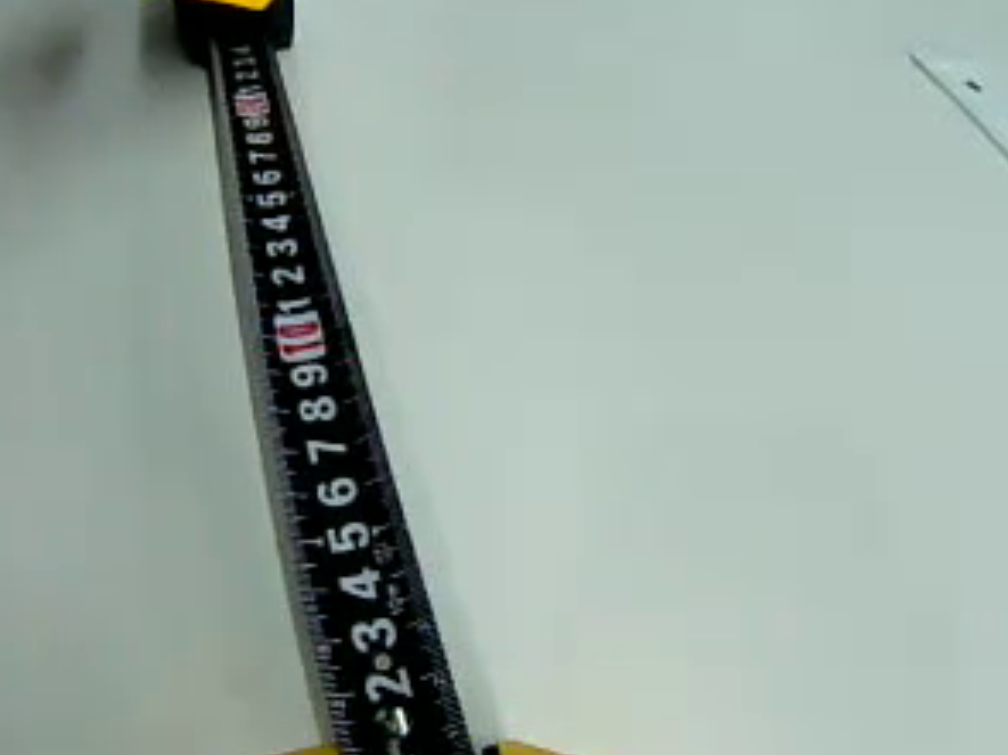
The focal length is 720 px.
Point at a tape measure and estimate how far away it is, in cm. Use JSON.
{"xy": [380, 664], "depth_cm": 11.5}
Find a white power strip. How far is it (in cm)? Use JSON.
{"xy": [978, 90], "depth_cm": 23.9}
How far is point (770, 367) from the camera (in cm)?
15.8
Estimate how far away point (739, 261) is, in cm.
17.6
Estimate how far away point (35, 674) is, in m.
0.13
